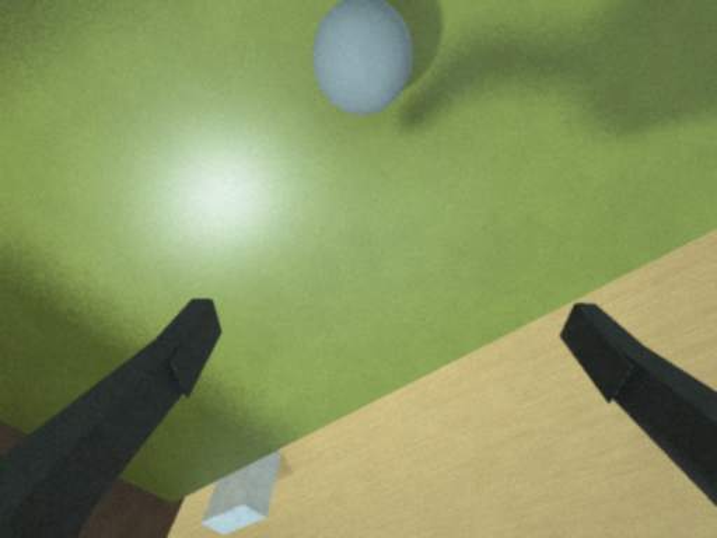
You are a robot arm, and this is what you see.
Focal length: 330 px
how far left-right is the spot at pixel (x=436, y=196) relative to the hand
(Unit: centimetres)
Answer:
Right by 3.6 cm
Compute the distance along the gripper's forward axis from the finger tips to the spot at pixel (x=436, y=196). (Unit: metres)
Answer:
0.113 m
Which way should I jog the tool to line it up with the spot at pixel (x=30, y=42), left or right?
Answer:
Left
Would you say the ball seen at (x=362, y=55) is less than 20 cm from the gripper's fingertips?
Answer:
Yes
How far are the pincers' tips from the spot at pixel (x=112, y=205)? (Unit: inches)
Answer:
8.0 in
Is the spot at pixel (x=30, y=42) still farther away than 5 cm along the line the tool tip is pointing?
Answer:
Yes
